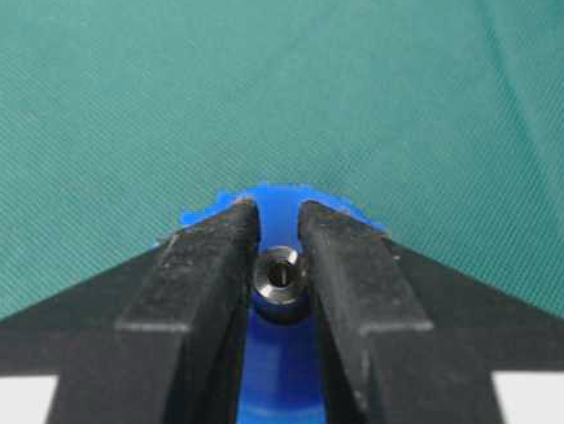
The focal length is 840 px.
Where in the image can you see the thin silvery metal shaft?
(282, 275)

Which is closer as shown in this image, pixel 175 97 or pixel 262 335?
pixel 262 335

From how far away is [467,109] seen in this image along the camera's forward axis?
0.244 metres

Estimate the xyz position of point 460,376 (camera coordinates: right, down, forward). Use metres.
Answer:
(0.016, 0.015, 0.077)

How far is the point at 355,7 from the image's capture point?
0.846 ft

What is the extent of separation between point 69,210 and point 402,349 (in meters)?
0.156

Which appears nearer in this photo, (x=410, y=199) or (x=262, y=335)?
(x=262, y=335)

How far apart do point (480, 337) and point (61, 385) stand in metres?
0.040

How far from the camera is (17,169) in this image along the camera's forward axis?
226 millimetres

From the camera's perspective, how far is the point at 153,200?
225mm

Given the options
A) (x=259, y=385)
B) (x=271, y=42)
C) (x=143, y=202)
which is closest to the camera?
(x=259, y=385)

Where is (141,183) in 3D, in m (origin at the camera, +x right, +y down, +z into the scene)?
(-0.038, -0.008, 0.227)

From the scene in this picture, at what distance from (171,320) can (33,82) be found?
17.0cm

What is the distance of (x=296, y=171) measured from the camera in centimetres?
23.2

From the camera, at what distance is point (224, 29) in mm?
251

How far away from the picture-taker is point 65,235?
219mm

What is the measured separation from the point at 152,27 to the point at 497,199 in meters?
0.112

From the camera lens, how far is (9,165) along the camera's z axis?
226 millimetres
